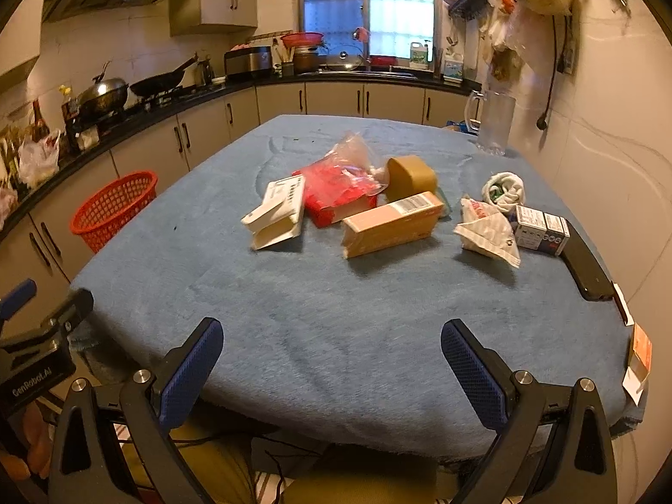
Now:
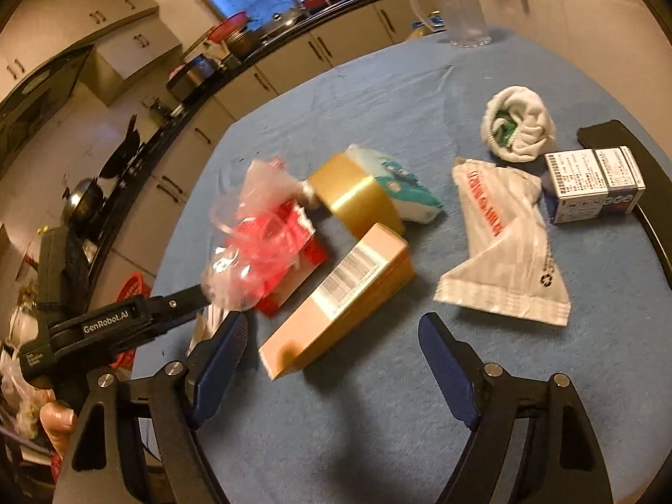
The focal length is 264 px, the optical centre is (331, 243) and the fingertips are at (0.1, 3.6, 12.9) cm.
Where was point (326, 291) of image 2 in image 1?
[400, 204]
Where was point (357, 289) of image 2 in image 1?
[418, 209]
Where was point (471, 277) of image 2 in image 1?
[472, 229]
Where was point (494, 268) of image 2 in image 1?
[484, 228]
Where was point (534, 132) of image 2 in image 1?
[512, 197]
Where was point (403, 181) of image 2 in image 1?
[437, 189]
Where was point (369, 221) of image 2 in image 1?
[424, 189]
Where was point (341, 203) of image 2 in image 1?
[414, 174]
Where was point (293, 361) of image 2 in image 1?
[369, 230]
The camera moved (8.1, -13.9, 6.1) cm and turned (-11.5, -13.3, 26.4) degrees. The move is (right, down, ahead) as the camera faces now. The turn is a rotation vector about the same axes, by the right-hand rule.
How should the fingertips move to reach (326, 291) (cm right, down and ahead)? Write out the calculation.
Match in image 1: (400, 204)
Lens distortion: small
With the camera's turn undone = (400, 204) rotated by (11.5, 13.3, -26.4) degrees = (433, 96)
Shift in y = 96 − 291 = -195 px
Pixels from centre = 96 − 243 = -147 px
Depth = (focal length × move down − pixels from centre × move ahead) / shift = (264 × (-13.9) − (-147) × 6.1) / (-195) = (-3669.6 − (-896.7)) / (-195) = -2772.9 / (-195) = 14.2 cm
Right of the camera = (x − centre x) × depth / focal length = (326 − 331) × 14.2 / 264 = -0.3 cm
Down from the camera = (y − centre y) × depth / focal length = (291 − 243) × 14.2 / 264 = 2.6 cm
Offset = (right, down, depth) − fingertips = (-0.3, 2.6, 14.2) − (0.1, 3.6, 12.9) = (-0.4, -1.0, 1.3) cm
Between the fingers? no
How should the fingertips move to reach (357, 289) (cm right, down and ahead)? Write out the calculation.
Match in image 1: (418, 209)
Lens distortion: small
With the camera's turn undone = (418, 209) rotated by (11.5, 13.3, -26.4) degrees = (456, 90)
Shift in y = 90 − 289 = -199 px
Pixels from centre = 90 − 243 = -153 px
Depth = (focal length × move down − pixels from centre × move ahead) / shift = (264 × (-13.9) − (-153) × 6.1) / (-199) = (-3669.6 − (-933.3)) / (-199) = -2736.3 / (-199) = 13.8 cm
Right of the camera = (x − centre x) × depth / focal length = (357 − 331) × 13.8 / 264 = 1.4 cm
Down from the camera = (y − centre y) × depth / focal length = (289 − 243) × 13.8 / 264 = 2.4 cm
Offset = (right, down, depth) − fingertips = (1.4, 2.4, 13.8) − (0.1, 3.6, 12.9) = (1.3, -1.2, 0.9) cm
Between the fingers? maybe
